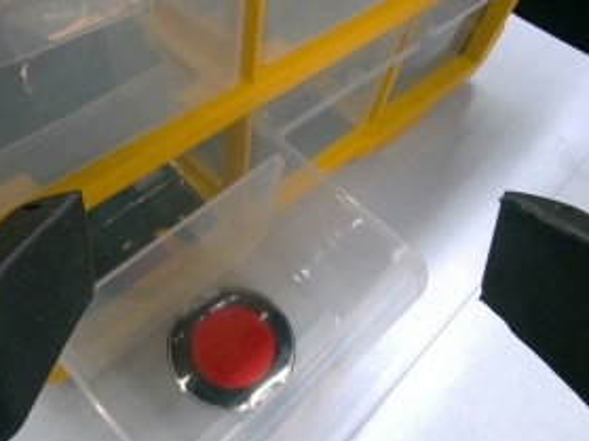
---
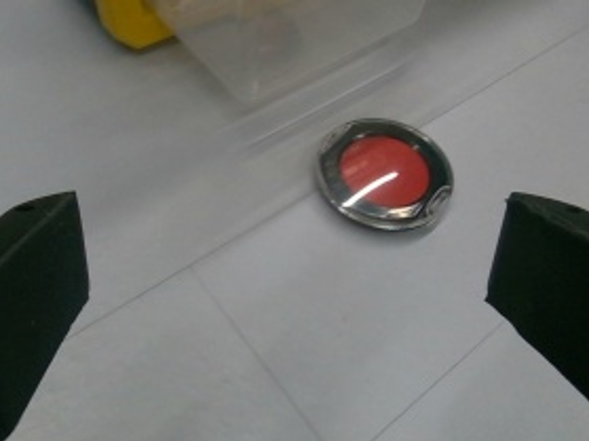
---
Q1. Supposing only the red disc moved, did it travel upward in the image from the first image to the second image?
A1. Yes

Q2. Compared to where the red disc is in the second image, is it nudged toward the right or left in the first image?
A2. Left

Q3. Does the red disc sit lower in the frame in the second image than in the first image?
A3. No

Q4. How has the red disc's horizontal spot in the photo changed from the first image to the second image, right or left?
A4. Right

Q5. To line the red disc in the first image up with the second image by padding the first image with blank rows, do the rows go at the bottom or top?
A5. Bottom

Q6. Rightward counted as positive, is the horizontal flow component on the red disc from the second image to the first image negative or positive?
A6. Negative

